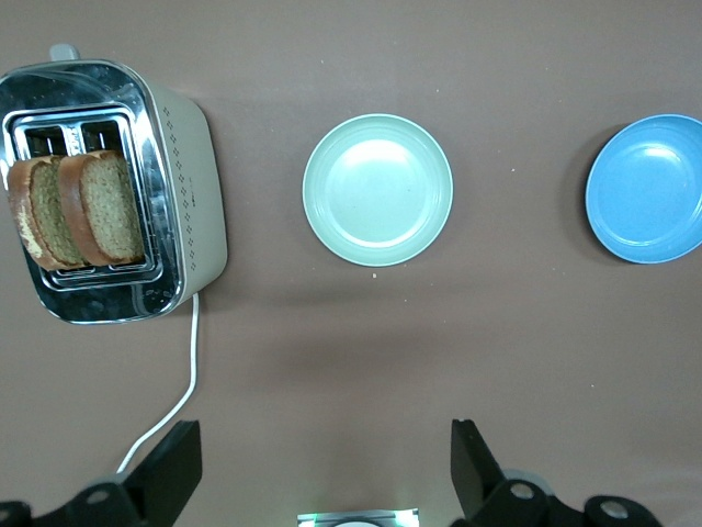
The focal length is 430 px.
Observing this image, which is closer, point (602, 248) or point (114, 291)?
point (114, 291)

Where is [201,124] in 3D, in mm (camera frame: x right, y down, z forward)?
(-190, -178, 524)

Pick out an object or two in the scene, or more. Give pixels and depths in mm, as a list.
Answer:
- pale green plate (378, 189): 577 mm
- toaster (192, 176): 467 mm
- blue plate (647, 189): 579 mm

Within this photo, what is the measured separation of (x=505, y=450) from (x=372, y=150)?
50.2cm

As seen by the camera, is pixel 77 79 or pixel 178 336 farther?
pixel 178 336

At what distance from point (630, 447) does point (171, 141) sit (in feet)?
2.567

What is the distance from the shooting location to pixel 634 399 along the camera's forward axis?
25.62 inches

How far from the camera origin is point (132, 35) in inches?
21.26

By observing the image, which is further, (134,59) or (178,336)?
(178,336)

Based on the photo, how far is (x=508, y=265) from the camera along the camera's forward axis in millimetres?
606

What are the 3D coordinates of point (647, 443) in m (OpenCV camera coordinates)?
(0.464, 0.277, 0.666)

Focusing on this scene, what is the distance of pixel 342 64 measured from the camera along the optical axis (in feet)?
1.808

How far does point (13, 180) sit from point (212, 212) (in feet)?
0.664

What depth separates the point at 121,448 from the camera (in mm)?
653

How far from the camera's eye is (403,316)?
61.9cm

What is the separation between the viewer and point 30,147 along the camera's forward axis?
0.395 m

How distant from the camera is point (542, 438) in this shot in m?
0.662

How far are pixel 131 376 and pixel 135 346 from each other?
0.048 meters
